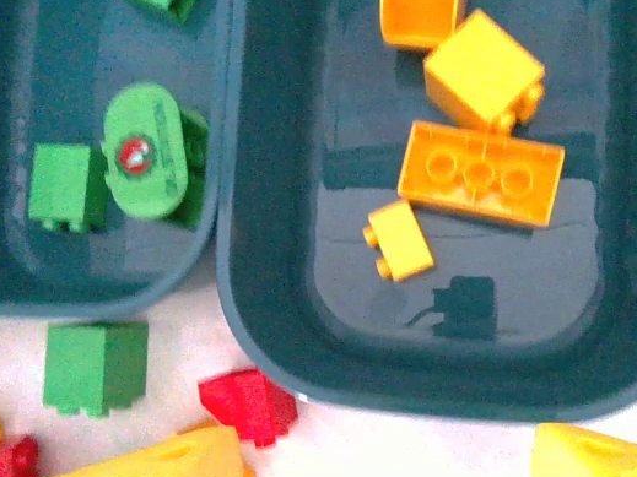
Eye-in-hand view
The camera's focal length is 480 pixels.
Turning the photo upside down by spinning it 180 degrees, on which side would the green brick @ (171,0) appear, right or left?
Right.

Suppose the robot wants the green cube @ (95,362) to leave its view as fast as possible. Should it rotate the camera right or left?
Right.

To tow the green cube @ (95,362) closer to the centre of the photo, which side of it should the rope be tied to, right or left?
Right.

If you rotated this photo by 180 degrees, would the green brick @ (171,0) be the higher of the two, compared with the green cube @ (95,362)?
No.

